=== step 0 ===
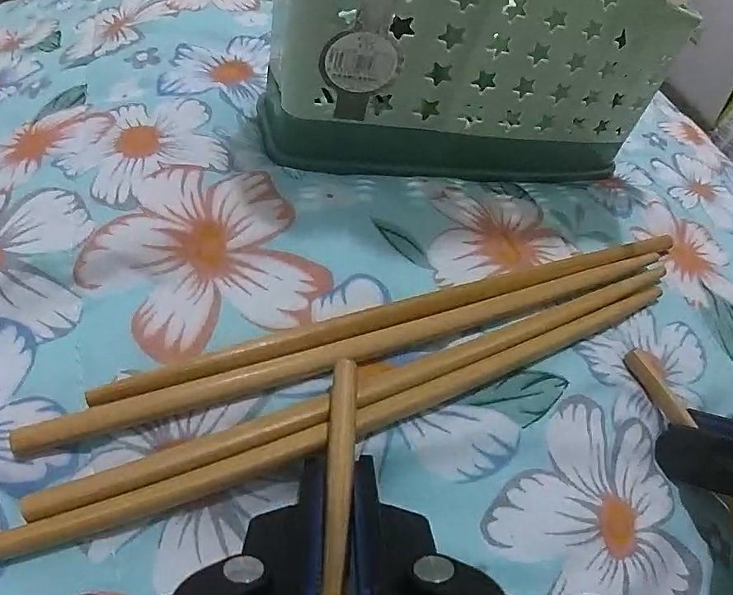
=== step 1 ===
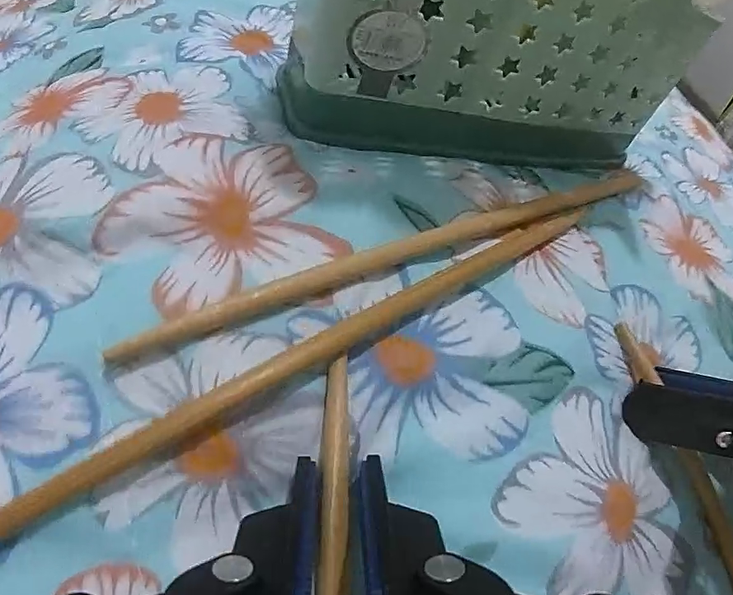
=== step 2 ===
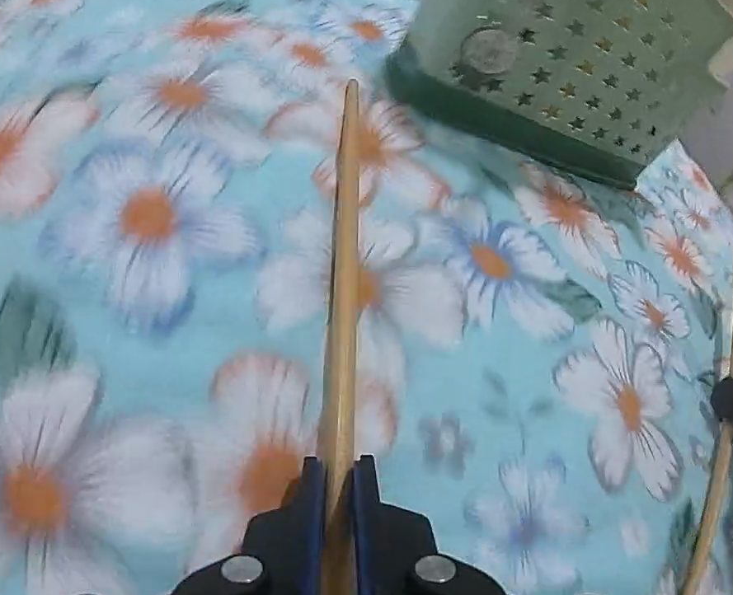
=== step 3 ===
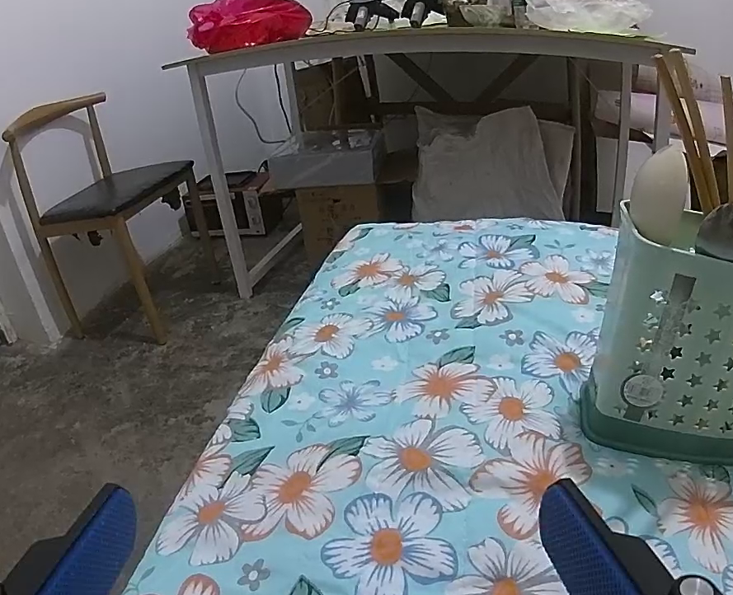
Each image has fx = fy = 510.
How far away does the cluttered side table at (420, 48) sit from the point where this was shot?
Around 0.969 m
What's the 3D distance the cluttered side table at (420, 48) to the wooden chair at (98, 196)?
Around 0.926 m
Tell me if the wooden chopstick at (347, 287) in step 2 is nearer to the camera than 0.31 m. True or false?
True
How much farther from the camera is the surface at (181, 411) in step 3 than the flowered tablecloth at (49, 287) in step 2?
0.955 m
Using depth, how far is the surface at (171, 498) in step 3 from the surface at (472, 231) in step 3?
Around 0.739 m
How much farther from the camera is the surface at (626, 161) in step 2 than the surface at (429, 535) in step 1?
0.194 m
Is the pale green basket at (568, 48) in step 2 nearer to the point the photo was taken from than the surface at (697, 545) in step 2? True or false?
False
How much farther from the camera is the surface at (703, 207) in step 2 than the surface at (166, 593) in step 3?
0.109 m
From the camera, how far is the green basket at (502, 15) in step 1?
Around 0.151 m
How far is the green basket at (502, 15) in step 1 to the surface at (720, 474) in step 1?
Around 0.177 m
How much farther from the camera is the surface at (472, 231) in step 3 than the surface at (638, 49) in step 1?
0.363 m
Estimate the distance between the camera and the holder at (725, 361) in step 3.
Around 0.228 m
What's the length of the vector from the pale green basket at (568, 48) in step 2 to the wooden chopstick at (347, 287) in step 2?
Around 0.167 m
